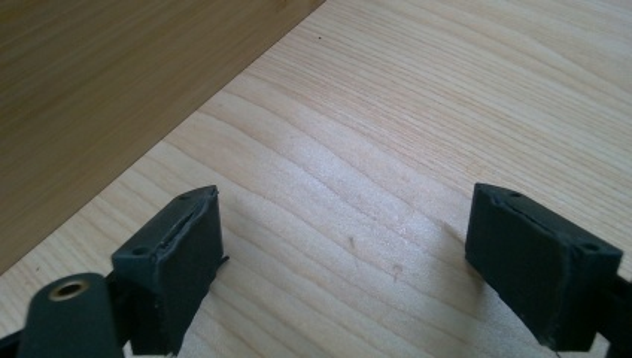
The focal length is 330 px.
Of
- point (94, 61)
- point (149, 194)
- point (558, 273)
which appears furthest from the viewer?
point (149, 194)

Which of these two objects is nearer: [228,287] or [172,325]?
[172,325]

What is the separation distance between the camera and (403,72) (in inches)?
5.53

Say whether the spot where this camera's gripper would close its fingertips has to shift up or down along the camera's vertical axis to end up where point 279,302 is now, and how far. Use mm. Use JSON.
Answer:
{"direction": "down", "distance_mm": 29}

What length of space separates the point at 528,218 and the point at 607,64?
128 millimetres

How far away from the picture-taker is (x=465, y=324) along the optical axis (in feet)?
0.299

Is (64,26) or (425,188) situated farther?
(425,188)

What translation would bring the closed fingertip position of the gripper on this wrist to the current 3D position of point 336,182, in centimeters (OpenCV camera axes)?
(-0.2, -0.5, 0.1)

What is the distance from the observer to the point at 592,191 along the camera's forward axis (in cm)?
11.2

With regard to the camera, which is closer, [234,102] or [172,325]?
[172,325]

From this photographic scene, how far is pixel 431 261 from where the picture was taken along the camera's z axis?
100mm

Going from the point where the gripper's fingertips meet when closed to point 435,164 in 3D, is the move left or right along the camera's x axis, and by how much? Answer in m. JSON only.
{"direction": "right", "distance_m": 0.035}

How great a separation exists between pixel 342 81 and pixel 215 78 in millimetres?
52

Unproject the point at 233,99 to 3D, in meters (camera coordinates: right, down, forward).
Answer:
(-0.034, -0.033, 0.133)

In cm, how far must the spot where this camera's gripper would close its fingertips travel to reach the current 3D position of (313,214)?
1.2

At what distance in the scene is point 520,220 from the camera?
0.068 m

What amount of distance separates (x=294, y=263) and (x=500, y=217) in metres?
0.058

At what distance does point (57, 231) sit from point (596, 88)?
8.36 inches

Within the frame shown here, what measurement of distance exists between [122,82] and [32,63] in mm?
23

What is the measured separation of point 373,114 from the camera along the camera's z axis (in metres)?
0.129

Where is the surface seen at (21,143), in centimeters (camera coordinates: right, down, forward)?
(-7.7, -0.9, 8.4)

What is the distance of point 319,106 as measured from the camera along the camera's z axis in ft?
0.428

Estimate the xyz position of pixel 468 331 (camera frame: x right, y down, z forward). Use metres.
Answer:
(0.043, 0.043, 0.090)

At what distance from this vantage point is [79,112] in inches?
3.62

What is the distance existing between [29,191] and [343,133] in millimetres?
100

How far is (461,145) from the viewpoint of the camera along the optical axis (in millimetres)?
121

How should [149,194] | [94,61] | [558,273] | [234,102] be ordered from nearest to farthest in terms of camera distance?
[558,273]
[94,61]
[149,194]
[234,102]
